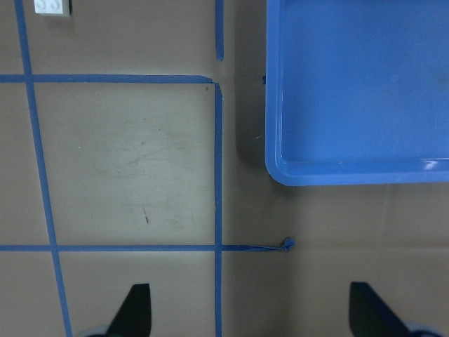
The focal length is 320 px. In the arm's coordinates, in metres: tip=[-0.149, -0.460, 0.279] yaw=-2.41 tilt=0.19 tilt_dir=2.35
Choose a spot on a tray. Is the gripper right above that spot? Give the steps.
Tray: at (358, 68)
Where the gripper would land: (233, 150)
Error right in the image ≈ 0.158 m
Error up in the image ≈ 0.104 m
Image right, in the arm's axes = (cos(yaw), sin(yaw)) = (cos(-2.41), sin(-2.41)) = (-0.744, -0.668)
Image up, in the arm's axes = (-sin(yaw), cos(yaw)) = (0.668, -0.744)
Move = error right × image right + error up × image up = 0.158 × (-0.744, -0.668) + 0.104 × (0.668, -0.744) = (-0.048, -0.183) m
New position = tip + move = (-0.149, -0.460) + (-0.048, -0.183) = (-0.197, -0.643) m
Length of the move = √((-0.048)² + (-0.183)²) = 0.189 m
Lined up (within 0.02 m)? 0.189 ≥ 0.02, so no
